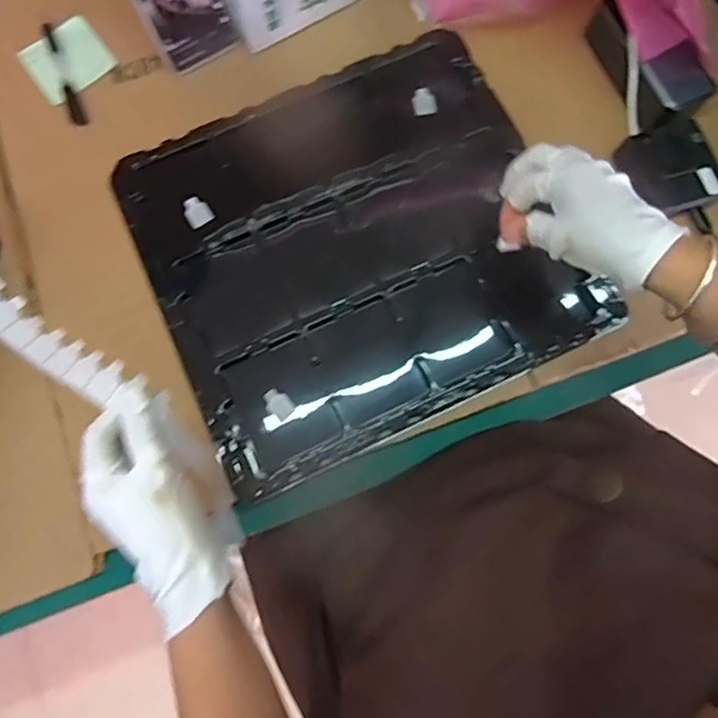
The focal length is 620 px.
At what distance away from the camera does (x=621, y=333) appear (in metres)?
0.561

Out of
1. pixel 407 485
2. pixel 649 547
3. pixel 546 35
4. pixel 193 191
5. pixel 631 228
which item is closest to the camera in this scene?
pixel 649 547

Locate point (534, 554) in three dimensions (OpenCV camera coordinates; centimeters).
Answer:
(9.1, 9.9, 34.3)

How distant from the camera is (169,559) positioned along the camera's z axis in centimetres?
40.3

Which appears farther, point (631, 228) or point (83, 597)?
point (83, 597)

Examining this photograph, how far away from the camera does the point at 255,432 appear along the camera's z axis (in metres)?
0.533

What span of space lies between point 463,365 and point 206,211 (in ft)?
0.908

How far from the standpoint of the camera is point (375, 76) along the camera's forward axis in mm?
581

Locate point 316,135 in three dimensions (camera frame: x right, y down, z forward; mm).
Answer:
(-42, -222, 587)

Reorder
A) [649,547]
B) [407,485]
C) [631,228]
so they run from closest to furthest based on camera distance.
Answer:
[649,547]
[631,228]
[407,485]

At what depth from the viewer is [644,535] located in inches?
11.95

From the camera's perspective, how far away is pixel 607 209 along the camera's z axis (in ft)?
1.378

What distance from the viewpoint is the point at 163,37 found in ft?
1.820

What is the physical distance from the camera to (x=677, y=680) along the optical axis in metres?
0.265

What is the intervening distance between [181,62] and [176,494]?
0.419m

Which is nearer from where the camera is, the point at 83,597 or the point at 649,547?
the point at 649,547

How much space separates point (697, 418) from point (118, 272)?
1.129 meters

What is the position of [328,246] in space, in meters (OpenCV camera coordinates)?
(-0.030, -0.109, 0.576)

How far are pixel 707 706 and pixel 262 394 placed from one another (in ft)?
1.220

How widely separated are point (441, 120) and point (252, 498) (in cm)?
39.8

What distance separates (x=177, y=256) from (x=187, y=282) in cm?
2.8

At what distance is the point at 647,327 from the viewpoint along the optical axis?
554mm

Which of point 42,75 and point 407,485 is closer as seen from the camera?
point 407,485
